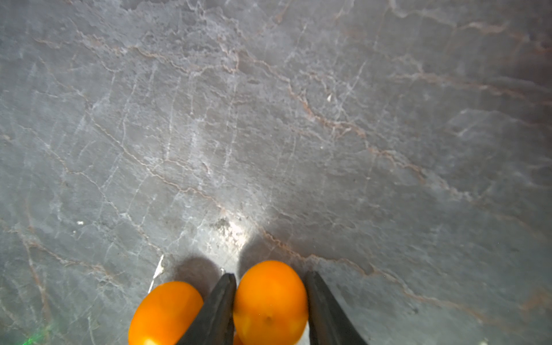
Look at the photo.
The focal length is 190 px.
The loose tangerine seen at (270, 305) — depth? (in inches) Use a full sentence.
Answer:
From the look of it, the loose tangerine seen at (270, 305) is 2.9 inches from the camera.
